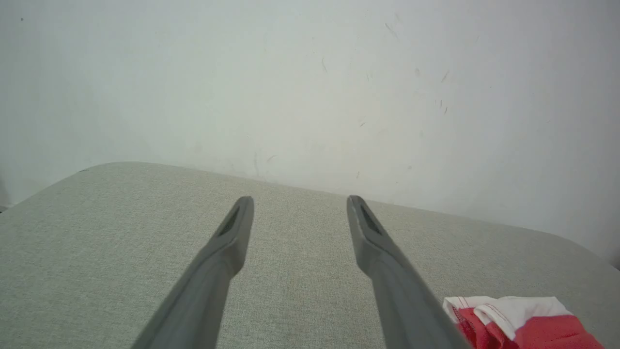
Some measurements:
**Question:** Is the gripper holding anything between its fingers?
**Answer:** No, there is nothing between its fingers.

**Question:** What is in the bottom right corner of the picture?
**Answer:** A crumpled red and white cloth-like item

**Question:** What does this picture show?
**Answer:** Two dark gripper fingers reach over a mostly bare grey surface in front of a scuffed pale wall, with a crumpled red and white cloth-like item at the lower right.

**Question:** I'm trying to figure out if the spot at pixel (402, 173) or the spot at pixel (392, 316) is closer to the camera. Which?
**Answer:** The spot at pixel (392, 316) sits closer.

